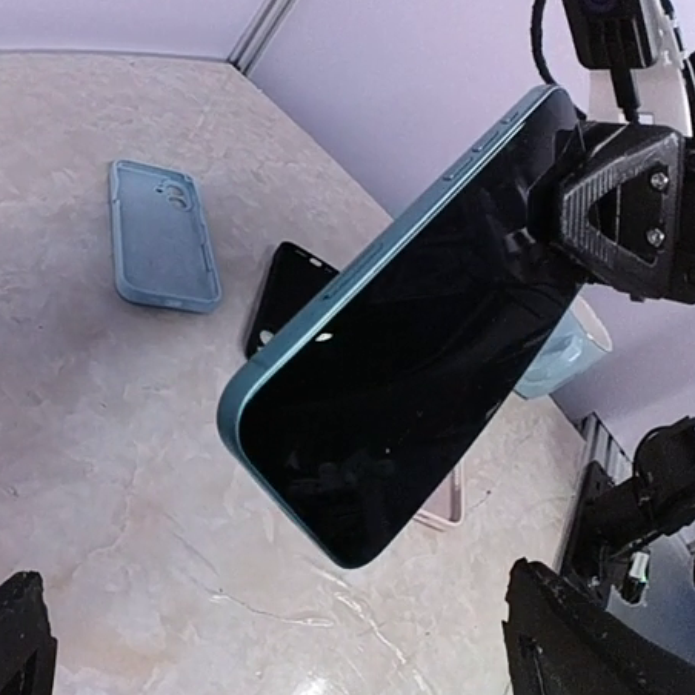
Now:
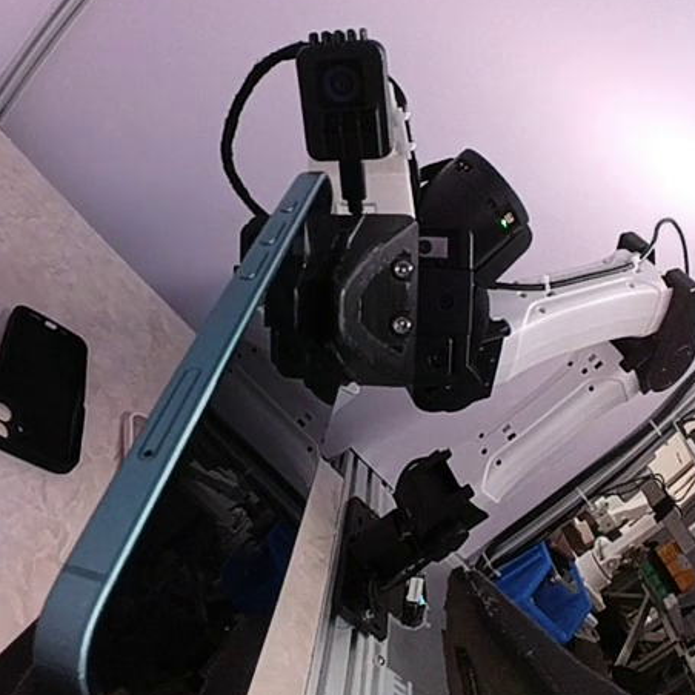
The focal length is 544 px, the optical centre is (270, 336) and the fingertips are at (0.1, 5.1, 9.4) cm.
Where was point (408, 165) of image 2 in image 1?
[681, 74]
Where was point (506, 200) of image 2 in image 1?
out of view
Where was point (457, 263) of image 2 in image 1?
out of view
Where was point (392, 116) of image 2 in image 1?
[658, 23]
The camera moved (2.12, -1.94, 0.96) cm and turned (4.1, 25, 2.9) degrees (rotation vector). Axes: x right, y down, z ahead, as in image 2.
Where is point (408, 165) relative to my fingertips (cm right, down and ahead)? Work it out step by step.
In image 1: (681, 74)
Lens distortion: too large to triangulate
Depth ≈ 22.8 cm
Right of the camera ≈ 6.1 cm
Down from the camera ≈ -7.6 cm
Offset = (right, down, depth) - fingertips = (6.1, -7.6, 22.8) - (0.1, 5.1, 9.4) = (6.0, -12.7, 13.4) cm
If I closed now, would that point be between the fingertips? no
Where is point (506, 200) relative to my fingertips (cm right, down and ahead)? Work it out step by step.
In image 1: out of view, so can't triangulate
Depth ≈ 27.1 cm
Right of the camera ≈ 12.8 cm
Down from the camera ≈ -7.4 cm
Offset = (right, down, depth) - fingertips = (12.8, -7.4, 27.1) - (0.1, 5.1, 9.4) = (12.7, -12.5, 17.7) cm
If I closed now, would that point be between the fingertips? no
